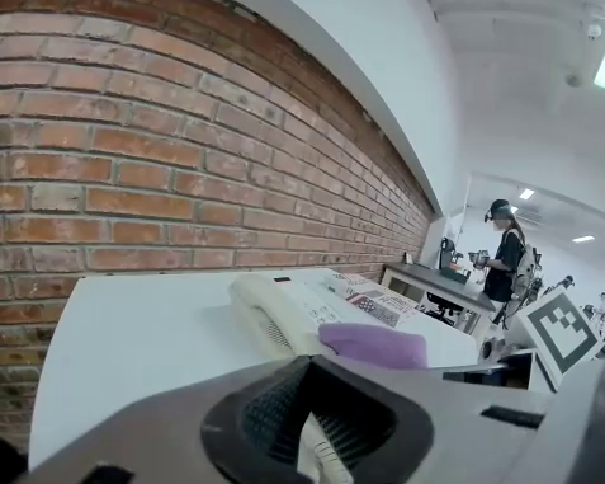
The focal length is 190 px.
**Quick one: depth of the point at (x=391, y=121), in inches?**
Looks like 28.0 inches.

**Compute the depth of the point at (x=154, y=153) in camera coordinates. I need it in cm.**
33.0 centimeters.

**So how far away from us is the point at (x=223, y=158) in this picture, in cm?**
I'd estimate 43.8 centimeters.

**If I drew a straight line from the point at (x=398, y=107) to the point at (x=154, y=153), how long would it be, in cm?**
Around 86.8 centimeters.

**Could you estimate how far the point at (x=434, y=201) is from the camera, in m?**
It's roughly 1.652 meters from the lens.

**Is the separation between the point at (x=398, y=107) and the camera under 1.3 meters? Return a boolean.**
true

